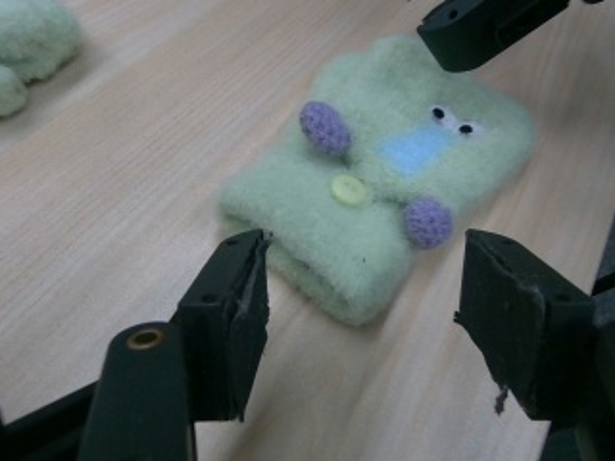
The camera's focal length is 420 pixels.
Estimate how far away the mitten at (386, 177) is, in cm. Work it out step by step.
Actual span ~ 5.9 cm
Edge pixels: (302, 107), (449, 231)
Span in the image = sqrt((449 - 302)**2 + (231 - 107)**2) = 192 px
Depth = focal length * actual span / span in the image = 420 * 5.9 / 192 = 12.9 cm
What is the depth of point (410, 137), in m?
0.139
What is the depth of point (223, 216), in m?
0.132
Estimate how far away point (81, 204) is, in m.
0.132
